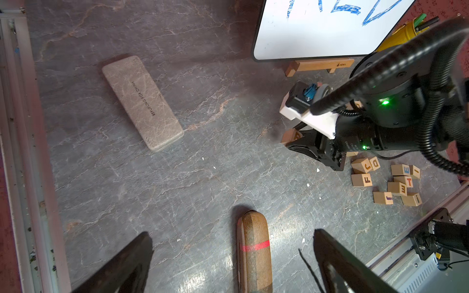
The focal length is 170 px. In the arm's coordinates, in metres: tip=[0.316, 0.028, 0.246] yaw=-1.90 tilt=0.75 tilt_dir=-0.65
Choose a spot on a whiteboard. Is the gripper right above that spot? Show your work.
Whiteboard: pixel (303, 28)
Going straight down, the gripper lands at: (197, 202)
Error right in the image ≈ 0.190 m
Error up in the image ≈ 0.325 m
Image right, in the arm's axes = (cos(yaw), sin(yaw)) = (cos(-1.90), sin(-1.90)) = (-0.323, -0.946)
Image up, in the arm's axes = (-sin(yaw), cos(yaw)) = (0.946, -0.323)
Move = error right * image right + error up * image up = 0.190 * (-0.323, -0.946) + 0.325 * (0.946, -0.323) = (0.246, -0.285) m
Goal = tip + move = (0.316, 0.028) + (0.246, -0.285) = (0.562, -0.257) m
Distance to move = sqrt(0.246^2 + (-0.285)^2) = 0.376 m
Lined up (within 0.02 m)? 0.376 >= 0.02, so no
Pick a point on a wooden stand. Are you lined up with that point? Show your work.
Wooden stand: pixel (298, 65)
Going straight down, the gripper lands at: (197, 202)
Error right in the image ≈ 0.215 m
Error up in the image ≈ 0.287 m
Image right, in the arm's axes = (cos(yaw), sin(yaw)) = (cos(-1.90), sin(-1.90)) = (-0.323, -0.946)
Image up, in the arm's axes = (-sin(yaw), cos(yaw)) = (0.946, -0.323)
Move = error right * image right + error up * image up = 0.215 * (-0.323, -0.946) + 0.287 * (0.946, -0.323) = (0.202, -0.296) m
Goal = tip + move = (0.316, 0.028) + (0.202, -0.296) = (0.518, -0.268) m
Distance to move = sqrt(0.202^2 + (-0.296)^2) = 0.358 m
Lined up (within 0.02 m)? 0.358 >= 0.02, so no
